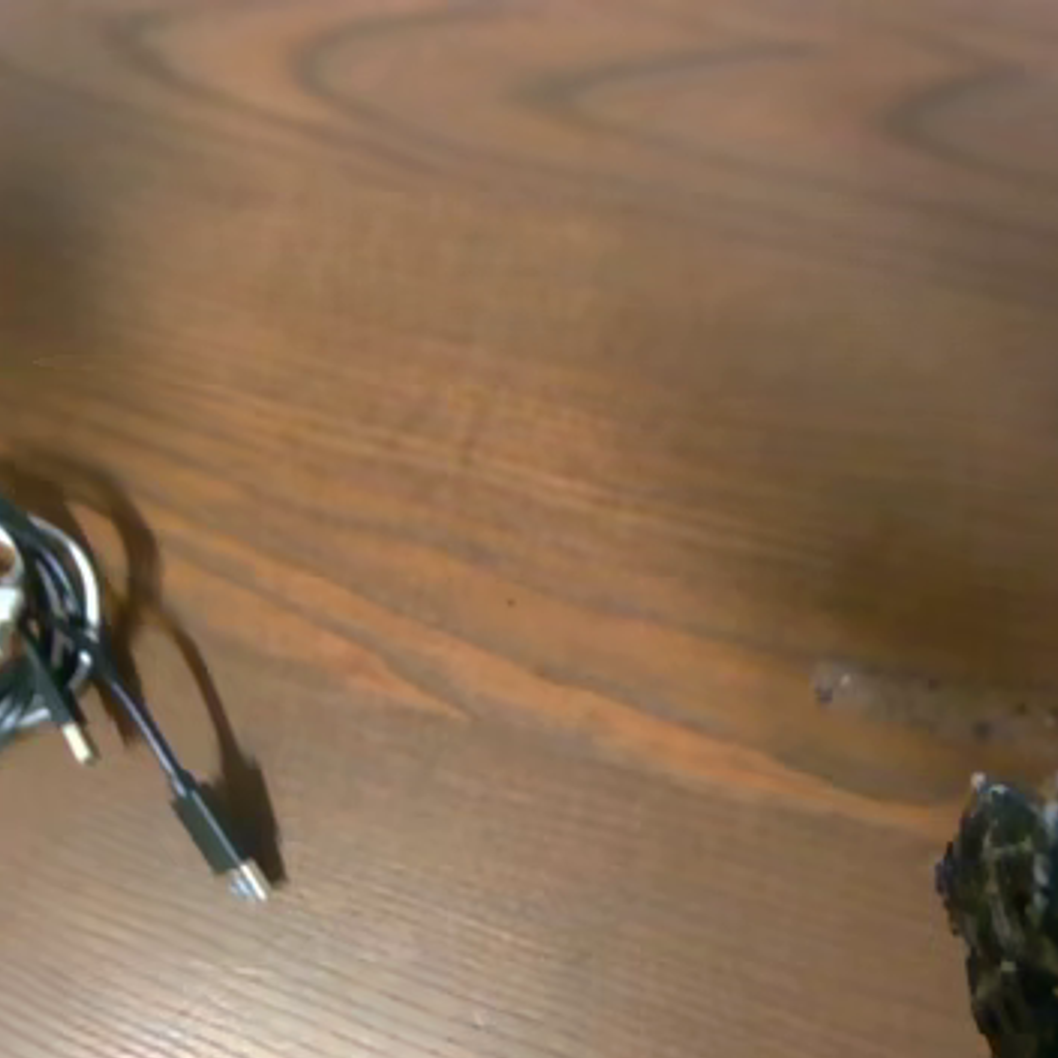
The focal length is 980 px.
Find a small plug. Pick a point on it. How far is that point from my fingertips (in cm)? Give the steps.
Where the fingertips would meet: pixel (436, 894), depth ≈ 9.5 cm
Small plug: pixel (229, 861), depth ≈ 29.4 cm
Ahead = object depth − fingertip depth = 29.4 − 9.5 = 19.9 cm
Right of the fingertips ≈ -6.3 cm
Down from the fingertips ≈ 6.3 cm
Straight-line distance = √(ahead² + right² + down²) = √(19.9² + (-6.3)² + 6.3²) = 21.8 cm
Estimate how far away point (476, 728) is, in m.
0.308
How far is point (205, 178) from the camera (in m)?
0.399
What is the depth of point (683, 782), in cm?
29.3
